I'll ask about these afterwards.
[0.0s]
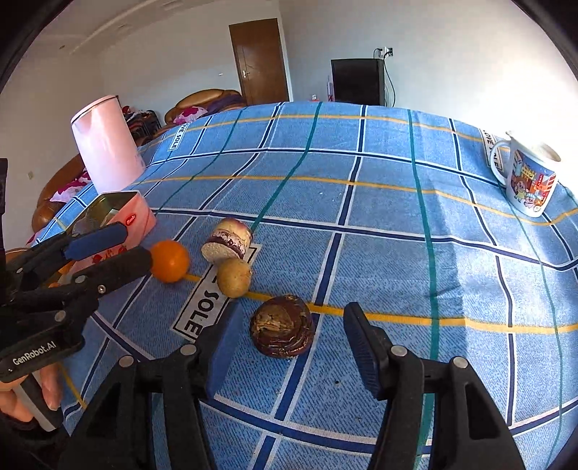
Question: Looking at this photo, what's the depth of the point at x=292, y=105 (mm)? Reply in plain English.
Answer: From the lens, the point at x=292, y=105 is about 339 millimeters away.

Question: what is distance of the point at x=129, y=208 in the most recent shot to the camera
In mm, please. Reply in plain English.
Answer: The estimated depth of the point at x=129, y=208 in the most recent shot from the camera is 196 millimeters.

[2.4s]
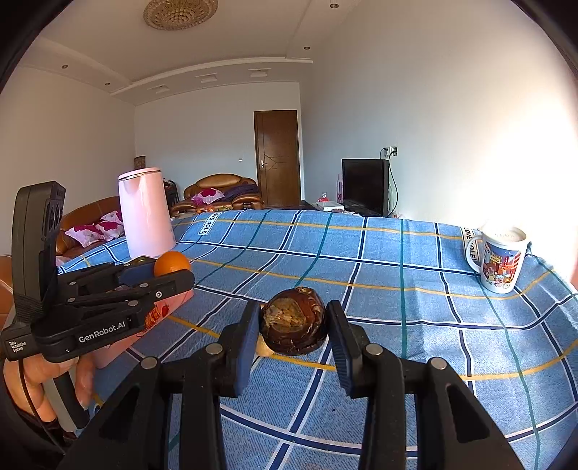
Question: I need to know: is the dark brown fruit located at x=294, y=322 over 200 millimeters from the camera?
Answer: Nope.

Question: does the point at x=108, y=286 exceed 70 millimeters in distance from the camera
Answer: Yep.

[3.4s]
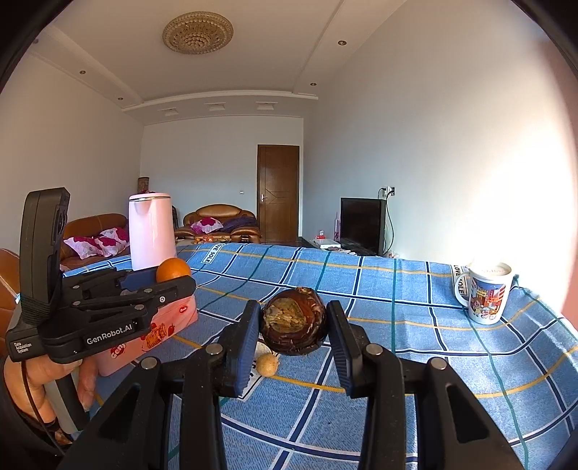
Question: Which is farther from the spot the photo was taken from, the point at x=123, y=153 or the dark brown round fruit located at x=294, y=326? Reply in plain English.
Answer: Of the point at x=123, y=153 and the dark brown round fruit located at x=294, y=326, the camera is farther from the point at x=123, y=153.

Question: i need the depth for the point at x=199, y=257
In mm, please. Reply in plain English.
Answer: In this image, the depth of the point at x=199, y=257 is roughly 587 millimeters.

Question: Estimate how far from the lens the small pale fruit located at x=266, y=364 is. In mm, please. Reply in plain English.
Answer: The small pale fruit located at x=266, y=364 lies at roughly 211 millimeters from the camera.

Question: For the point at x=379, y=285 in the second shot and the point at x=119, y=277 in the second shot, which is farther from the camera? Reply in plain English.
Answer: Measured from the camera, the farther of the point at x=379, y=285 in the second shot and the point at x=119, y=277 in the second shot is the point at x=379, y=285 in the second shot.

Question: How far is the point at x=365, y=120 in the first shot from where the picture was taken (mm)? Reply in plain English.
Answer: The camera is separated from the point at x=365, y=120 in the first shot by 293 millimeters.

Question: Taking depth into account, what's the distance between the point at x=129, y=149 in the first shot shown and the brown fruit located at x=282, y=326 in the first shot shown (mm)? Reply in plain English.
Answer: The segment joining the point at x=129, y=149 in the first shot shown and the brown fruit located at x=282, y=326 in the first shot shown has a length of 490 millimeters.

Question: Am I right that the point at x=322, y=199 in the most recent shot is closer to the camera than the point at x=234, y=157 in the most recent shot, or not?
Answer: Yep.

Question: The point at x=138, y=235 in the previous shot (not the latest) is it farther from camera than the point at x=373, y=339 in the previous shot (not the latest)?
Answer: Yep.

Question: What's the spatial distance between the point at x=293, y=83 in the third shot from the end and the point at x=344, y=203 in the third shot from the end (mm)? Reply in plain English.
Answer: Straight-line distance, the point at x=293, y=83 in the third shot from the end to the point at x=344, y=203 in the third shot from the end: 4321 millimeters.

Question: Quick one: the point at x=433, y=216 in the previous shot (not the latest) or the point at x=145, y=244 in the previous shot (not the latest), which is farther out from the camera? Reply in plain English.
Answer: Depth comparison of the point at x=145, y=244 in the previous shot (not the latest) and the point at x=433, y=216 in the previous shot (not the latest): the farther is the point at x=433, y=216 in the previous shot (not the latest).

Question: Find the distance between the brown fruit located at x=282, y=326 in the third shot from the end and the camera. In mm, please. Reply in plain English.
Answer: The brown fruit located at x=282, y=326 in the third shot from the end is at a depth of 112 millimeters.

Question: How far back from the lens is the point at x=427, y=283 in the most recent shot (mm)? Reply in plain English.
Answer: The z-distance from the camera to the point at x=427, y=283 in the most recent shot is 388 millimeters.

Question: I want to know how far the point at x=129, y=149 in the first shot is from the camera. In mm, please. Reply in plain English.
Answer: Judging by eye, the point at x=129, y=149 in the first shot is 348 millimeters from the camera.

